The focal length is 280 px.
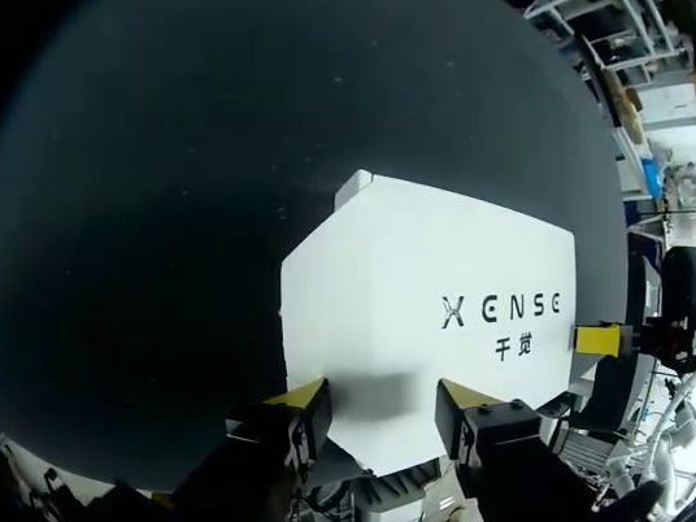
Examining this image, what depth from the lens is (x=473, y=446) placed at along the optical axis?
60 millimetres

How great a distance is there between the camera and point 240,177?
0.133 m

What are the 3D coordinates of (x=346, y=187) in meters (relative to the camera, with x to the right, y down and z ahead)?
(-0.001, -0.036, 0.132)

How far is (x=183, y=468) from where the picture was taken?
105mm

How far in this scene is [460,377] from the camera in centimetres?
12.4

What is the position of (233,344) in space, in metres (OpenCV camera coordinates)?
(-0.060, 0.041, 0.126)

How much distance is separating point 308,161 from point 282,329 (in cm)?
9.2

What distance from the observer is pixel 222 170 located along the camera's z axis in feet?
0.424

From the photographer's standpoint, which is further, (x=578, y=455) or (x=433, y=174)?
(x=578, y=455)

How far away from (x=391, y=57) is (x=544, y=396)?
0.965 ft

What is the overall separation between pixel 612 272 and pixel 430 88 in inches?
18.35

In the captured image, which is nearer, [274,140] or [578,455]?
[274,140]

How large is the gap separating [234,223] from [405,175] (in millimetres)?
107

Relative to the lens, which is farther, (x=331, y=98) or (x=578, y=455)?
(x=578, y=455)

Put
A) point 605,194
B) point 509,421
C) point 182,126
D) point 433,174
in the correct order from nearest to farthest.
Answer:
point 509,421, point 182,126, point 433,174, point 605,194

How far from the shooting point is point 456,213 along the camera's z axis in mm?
130

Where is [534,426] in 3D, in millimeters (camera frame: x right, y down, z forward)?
(54, 48, 55)

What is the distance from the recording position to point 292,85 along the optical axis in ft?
0.472

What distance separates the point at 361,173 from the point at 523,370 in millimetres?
158

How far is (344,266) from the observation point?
120 millimetres

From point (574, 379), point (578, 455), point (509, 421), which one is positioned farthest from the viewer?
point (578, 455)

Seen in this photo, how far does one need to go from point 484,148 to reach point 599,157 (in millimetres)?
413

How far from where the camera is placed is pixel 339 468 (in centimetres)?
13.9
